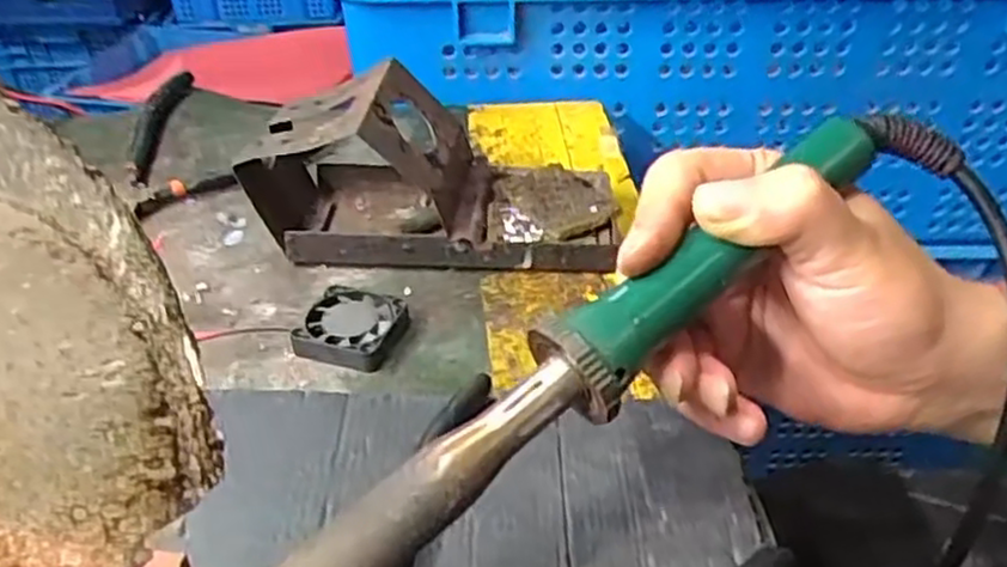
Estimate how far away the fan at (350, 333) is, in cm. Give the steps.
Edge pixels: (306, 315), (402, 336)
True span ≈ 4.3 cm
Span in pixels = √((402 − 306)² + (336 − 315)²) = 98 px
Focal length ≈ 850 px
Distance = focal length × true span / span in pixels = 850 × 4.3 / 98 = 37.3 cm
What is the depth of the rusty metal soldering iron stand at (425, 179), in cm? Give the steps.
Edge pixels: (233, 170), (609, 182)
True span ≈ 18.5 cm
Span in pixels = √((609 − 233)² + (182 − 170)²) = 376 px
Distance = focal length × true span / span in pixels = 850 × 18.5 / 376 = 41.8 cm
